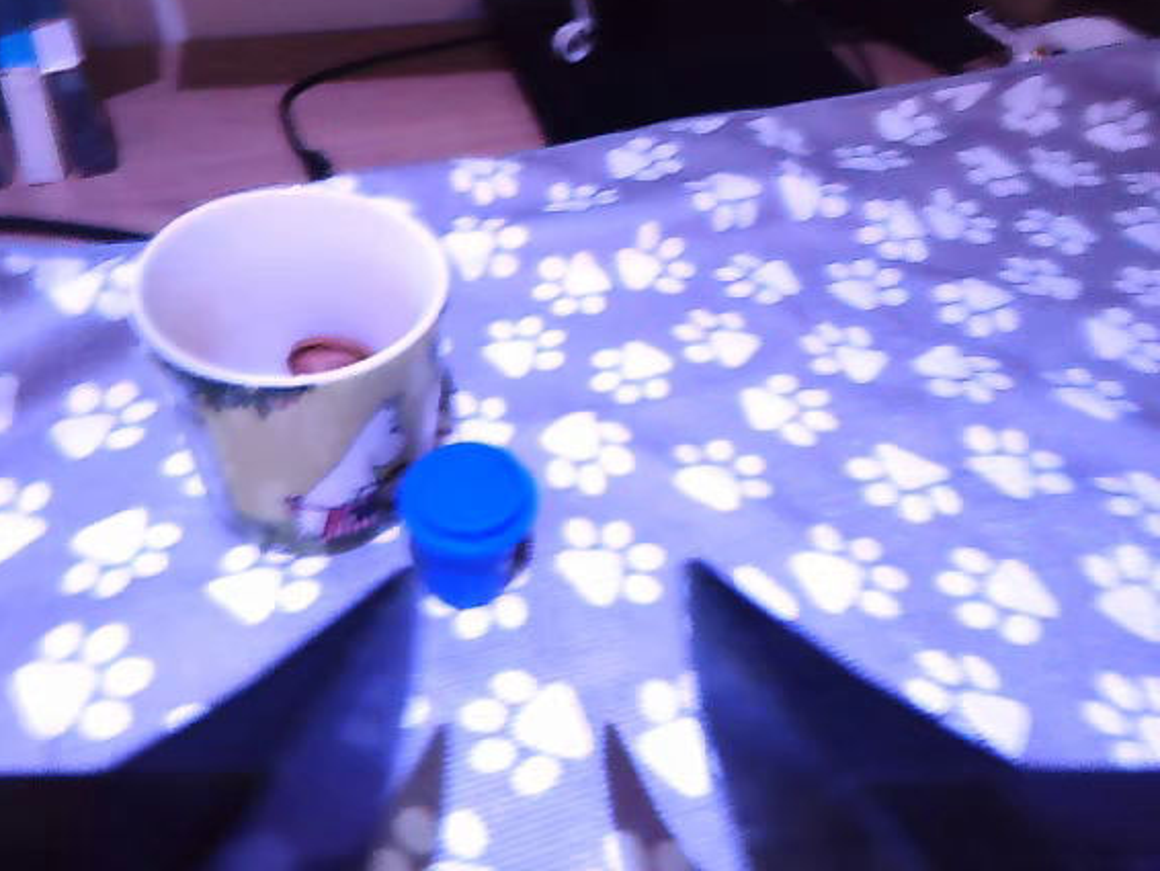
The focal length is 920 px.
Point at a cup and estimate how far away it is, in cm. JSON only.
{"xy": [269, 277], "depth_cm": 28.6}
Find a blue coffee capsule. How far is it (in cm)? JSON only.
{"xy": [466, 496], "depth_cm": 24.5}
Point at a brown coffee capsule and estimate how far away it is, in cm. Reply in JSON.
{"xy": [320, 353], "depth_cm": 30.1}
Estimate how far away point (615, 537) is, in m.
0.287
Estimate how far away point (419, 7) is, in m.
0.548
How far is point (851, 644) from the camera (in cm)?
26.4
